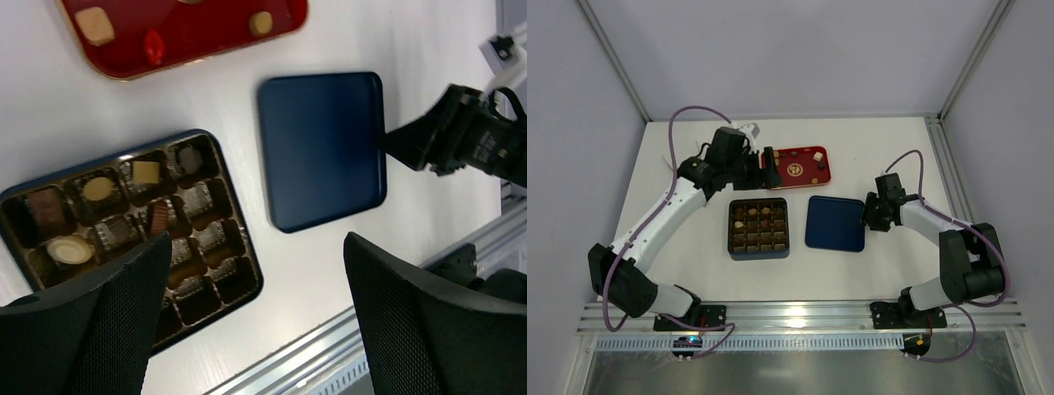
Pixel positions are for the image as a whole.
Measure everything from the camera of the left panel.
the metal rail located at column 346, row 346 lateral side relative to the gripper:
Right
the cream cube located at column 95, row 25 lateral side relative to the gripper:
Left
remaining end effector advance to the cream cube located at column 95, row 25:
20.9 centimetres
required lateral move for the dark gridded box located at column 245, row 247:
Left
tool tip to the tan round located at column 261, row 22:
27.5 centimetres
